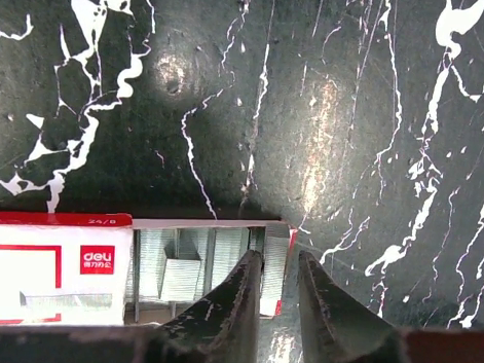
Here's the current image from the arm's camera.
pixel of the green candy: not in view
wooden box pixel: not in view
red-and-white staple box pixel: [36, 269]
